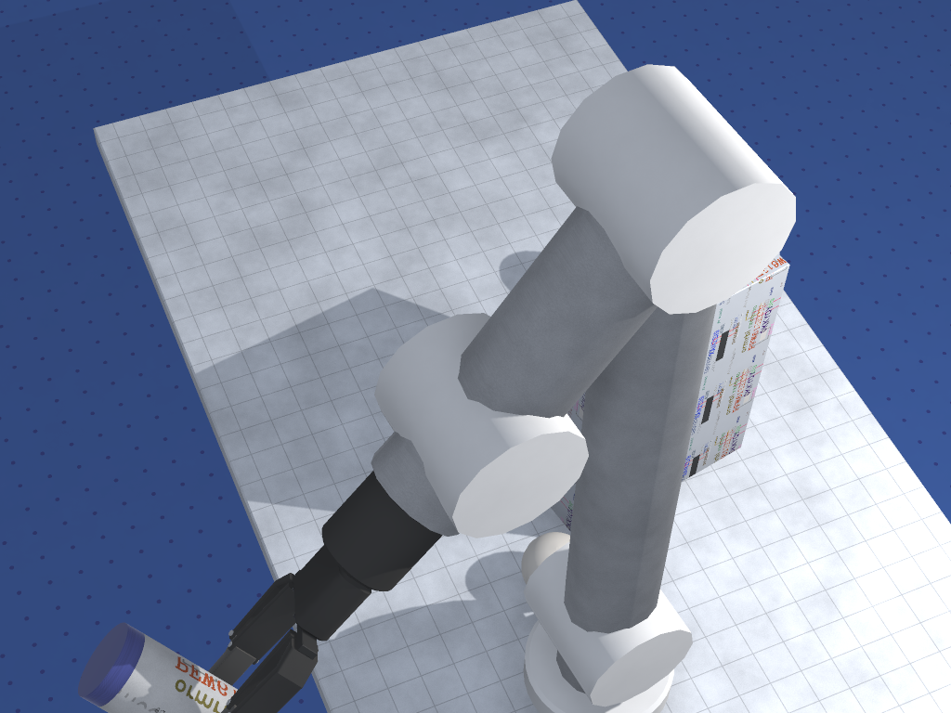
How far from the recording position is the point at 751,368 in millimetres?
1583

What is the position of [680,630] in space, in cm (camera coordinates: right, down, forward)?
(17.7, 23.7, 140.0)

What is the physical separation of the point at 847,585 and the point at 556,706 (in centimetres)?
33.4

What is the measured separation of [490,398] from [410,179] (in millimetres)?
901

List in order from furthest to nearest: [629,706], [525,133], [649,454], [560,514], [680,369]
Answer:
[525,133], [560,514], [629,706], [649,454], [680,369]

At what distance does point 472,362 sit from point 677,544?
0.61 metres

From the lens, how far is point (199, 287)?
1823 millimetres

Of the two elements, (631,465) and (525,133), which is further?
(525,133)

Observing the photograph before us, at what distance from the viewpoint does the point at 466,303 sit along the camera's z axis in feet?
5.97

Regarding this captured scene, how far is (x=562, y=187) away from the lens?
1.04m

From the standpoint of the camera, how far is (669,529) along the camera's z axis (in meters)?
1.29

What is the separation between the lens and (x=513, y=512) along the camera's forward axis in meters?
1.12

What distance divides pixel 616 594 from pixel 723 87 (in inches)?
76.96

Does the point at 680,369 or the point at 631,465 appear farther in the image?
the point at 631,465

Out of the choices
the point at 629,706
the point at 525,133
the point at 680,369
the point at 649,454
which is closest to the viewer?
the point at 680,369

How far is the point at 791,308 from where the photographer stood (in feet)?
5.99

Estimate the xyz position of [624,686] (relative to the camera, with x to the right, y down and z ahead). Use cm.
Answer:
(13.2, 29.2, 143.0)

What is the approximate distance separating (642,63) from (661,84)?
220.9 cm

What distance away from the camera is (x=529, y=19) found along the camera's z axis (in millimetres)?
2120

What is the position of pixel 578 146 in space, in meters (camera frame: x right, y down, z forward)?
(0.063, -0.130, 0.998)

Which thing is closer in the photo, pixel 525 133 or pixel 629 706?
pixel 629 706

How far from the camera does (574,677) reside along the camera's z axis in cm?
147.6

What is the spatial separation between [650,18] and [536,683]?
6.641ft
